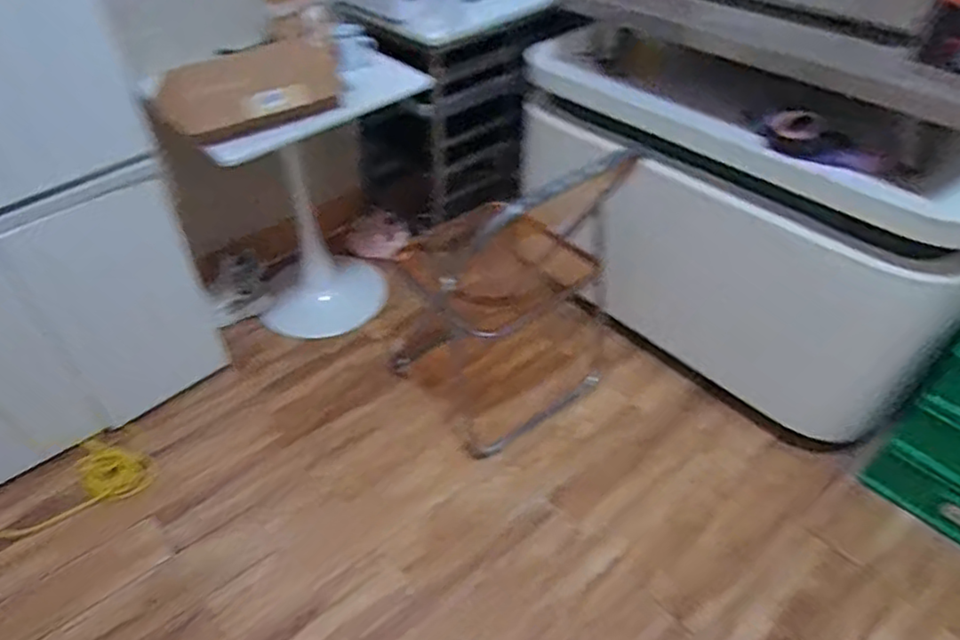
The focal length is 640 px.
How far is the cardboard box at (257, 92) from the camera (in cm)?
146.4
